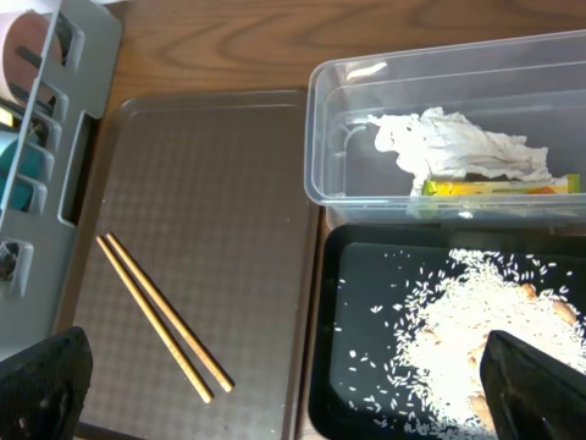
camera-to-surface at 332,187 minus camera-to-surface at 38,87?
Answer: -67 millimetres.
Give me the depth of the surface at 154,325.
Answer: 431 millimetres.
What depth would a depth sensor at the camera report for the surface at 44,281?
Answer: 447 millimetres.
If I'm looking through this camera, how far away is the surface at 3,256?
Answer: 419 millimetres.
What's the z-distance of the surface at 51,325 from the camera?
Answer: 456 millimetres.
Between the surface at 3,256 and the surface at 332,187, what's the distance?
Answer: 362 millimetres.
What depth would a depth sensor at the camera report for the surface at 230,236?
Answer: 438 millimetres.
